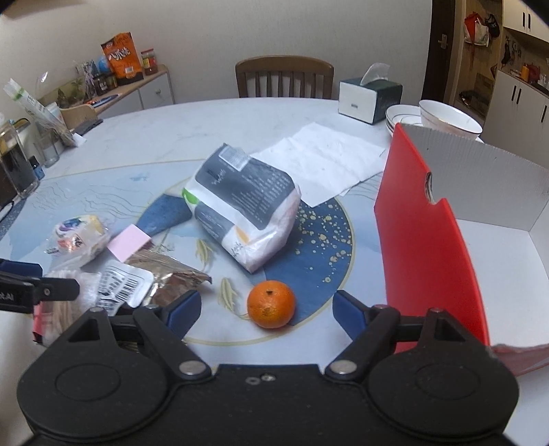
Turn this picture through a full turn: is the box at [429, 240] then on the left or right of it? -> right
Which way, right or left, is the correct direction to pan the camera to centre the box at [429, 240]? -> right
